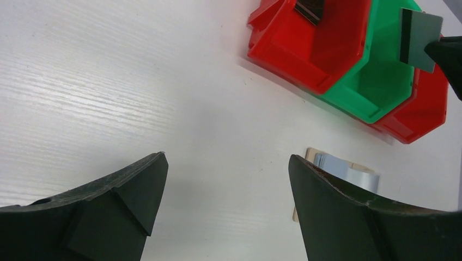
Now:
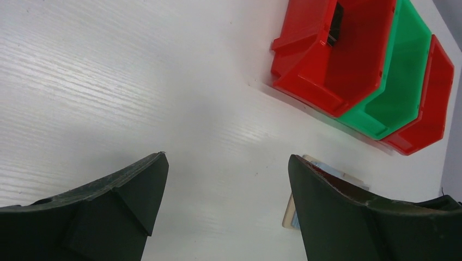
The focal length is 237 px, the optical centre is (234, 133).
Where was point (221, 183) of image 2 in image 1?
[226, 181]
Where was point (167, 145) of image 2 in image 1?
[169, 147]
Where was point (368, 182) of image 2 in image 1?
[378, 171]
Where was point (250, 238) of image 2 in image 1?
[261, 234]
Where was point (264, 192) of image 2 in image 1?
[271, 187]
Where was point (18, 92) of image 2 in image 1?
[30, 108]
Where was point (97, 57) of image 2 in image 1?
[98, 71]
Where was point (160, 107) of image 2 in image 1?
[160, 112]
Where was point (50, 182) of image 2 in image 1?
[64, 190]
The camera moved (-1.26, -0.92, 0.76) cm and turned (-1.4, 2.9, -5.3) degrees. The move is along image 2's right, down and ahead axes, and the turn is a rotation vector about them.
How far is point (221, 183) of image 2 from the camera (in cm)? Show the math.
Same point in image 1: (226, 181)
Lens distortion: small
Without the rotation = (226, 181) rotated by (1.4, -2.9, 5.3) degrees = (210, 174)
Parallax in x = 210 - 221 = -11 px
Pixels from centre = 210 - 234 = -24 px
Depth = (focal length * move right - pixels from centre * move ahead) / parallax = (237 * (-1.26) - (-24) * 0.76) / (-11) = (-298.62 - (-18.24)) / (-11) = -280.38 / (-11) = 25.5 cm
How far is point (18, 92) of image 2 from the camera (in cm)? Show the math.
Same point in image 1: (30, 108)
Lens distortion: small
Without the rotation = (30, 108) rotated by (1.4, -2.9, 5.3) degrees = (11, 81)
Parallax in y = 81 - 92 = -11 px
Pixels from centre = 81 - 133 = -52 px
Depth = (focal length * move down - pixels from centre * move ahead) / parallax = (237 * (-0.92) - (-52) * 0.76) / (-11) = (-218.04 - (-39.52)) / (-11) = -178.52 / (-11) = 16.2 cm
